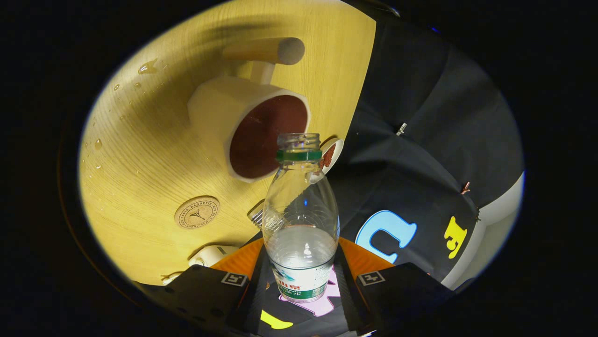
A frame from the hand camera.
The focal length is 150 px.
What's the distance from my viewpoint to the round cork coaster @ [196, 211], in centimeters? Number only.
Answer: 21.2
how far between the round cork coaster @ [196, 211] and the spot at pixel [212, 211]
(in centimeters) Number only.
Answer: 4.2
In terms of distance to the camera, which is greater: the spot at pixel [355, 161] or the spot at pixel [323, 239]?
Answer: spot at pixel [355, 161]
